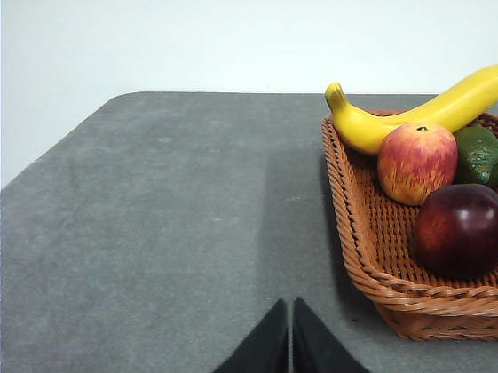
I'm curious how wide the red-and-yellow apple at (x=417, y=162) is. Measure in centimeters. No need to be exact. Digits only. 7
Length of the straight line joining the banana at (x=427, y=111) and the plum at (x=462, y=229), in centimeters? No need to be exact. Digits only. 18
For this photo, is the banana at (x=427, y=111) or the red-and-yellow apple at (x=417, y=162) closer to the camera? red-and-yellow apple
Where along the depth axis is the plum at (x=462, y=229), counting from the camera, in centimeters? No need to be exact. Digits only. 27
